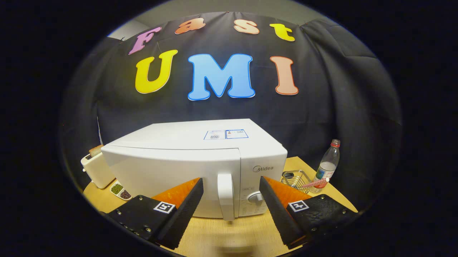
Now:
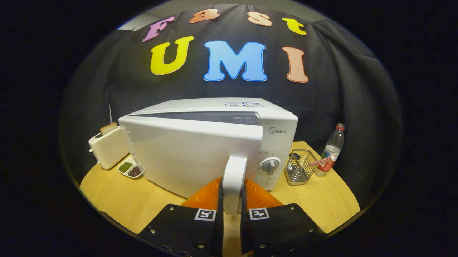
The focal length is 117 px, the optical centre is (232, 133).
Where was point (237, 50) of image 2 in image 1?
[223, 64]
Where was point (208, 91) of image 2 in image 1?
[193, 111]
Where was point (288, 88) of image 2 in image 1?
[277, 102]
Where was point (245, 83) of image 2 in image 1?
[232, 100]
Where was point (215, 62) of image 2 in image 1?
[200, 78]
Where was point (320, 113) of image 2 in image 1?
[312, 125]
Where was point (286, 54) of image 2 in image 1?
[274, 65]
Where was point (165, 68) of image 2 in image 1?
[149, 86]
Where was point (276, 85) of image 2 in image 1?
[264, 100]
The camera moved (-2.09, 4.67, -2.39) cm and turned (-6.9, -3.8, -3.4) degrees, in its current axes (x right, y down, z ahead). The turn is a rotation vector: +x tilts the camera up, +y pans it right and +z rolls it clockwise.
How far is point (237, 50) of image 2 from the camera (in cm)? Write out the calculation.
Match in image 1: (223, 64)
Lens distortion: too large to triangulate
Estimated depth ≈ 48.8 cm
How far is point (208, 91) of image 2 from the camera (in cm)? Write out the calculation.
Match in image 1: (193, 111)
Lens distortion: too large to triangulate
Estimated depth ≈ 58.8 cm
